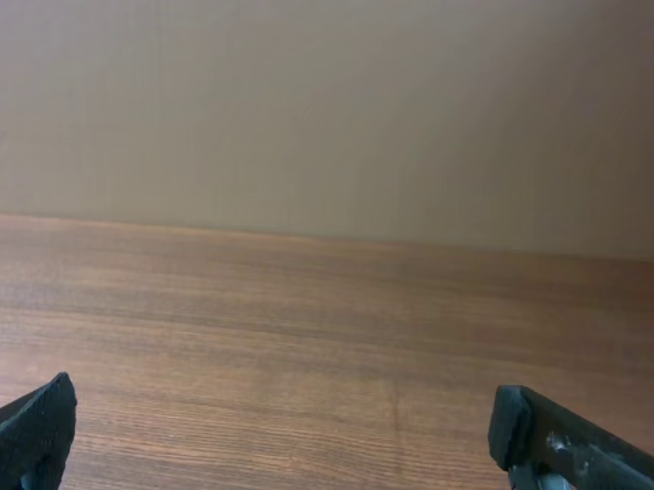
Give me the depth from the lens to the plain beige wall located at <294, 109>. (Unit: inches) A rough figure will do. 22 in
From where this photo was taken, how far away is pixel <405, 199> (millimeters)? 616 mm
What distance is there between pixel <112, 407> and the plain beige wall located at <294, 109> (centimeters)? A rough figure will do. 40 cm
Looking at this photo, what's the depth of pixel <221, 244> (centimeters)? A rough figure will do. 58 cm
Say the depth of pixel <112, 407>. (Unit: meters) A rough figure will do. 0.32 m
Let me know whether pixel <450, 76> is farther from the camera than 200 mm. yep
